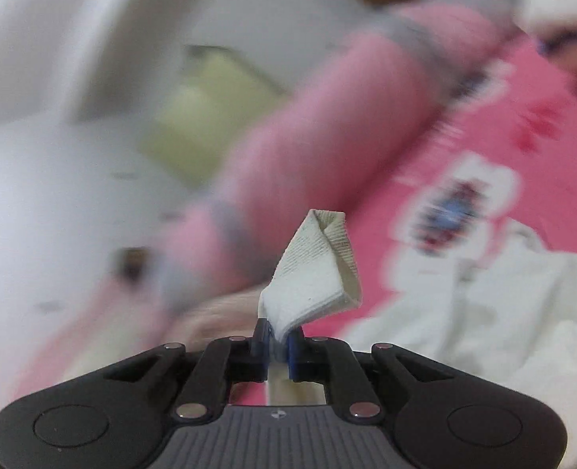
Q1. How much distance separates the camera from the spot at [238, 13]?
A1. 1.95 m

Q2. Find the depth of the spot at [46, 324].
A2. 0.96 m

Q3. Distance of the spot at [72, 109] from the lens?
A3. 1.84 m

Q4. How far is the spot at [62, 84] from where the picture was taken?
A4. 1.59 m

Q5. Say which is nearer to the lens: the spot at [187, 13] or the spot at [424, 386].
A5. the spot at [424, 386]

